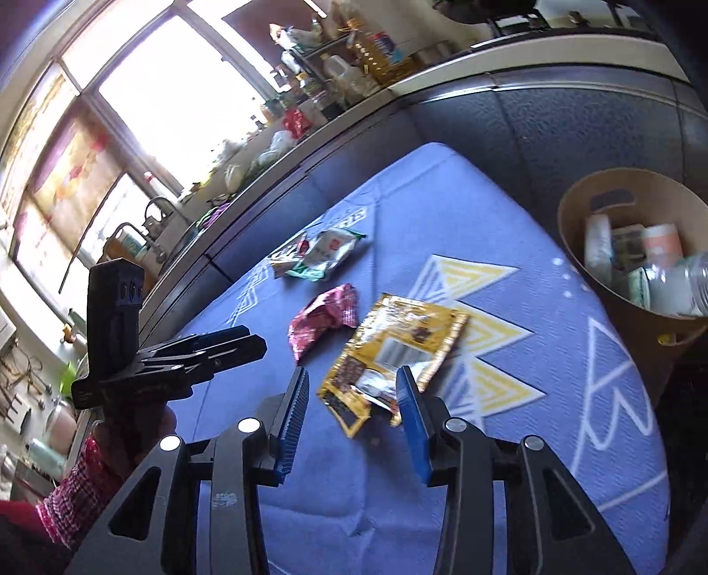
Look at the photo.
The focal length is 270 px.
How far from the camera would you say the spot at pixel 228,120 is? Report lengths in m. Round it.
The depth is 1.00 m.
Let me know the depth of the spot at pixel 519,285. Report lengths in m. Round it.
Depth: 0.14 m.
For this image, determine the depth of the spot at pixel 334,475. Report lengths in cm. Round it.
That's 15 cm.
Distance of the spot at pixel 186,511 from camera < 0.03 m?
No.
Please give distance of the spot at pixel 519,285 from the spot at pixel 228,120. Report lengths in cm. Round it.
Approximately 141 cm.
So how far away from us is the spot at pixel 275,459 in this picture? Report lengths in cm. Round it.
The spot at pixel 275,459 sits about 7 cm away.
